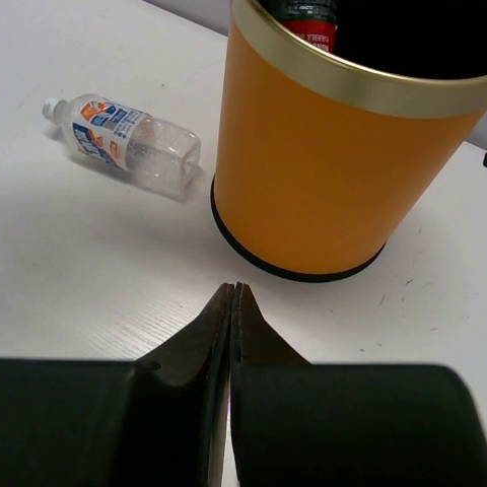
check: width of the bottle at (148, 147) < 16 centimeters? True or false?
True.
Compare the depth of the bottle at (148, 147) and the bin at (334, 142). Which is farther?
bottle
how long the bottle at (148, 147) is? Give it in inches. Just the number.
7.8
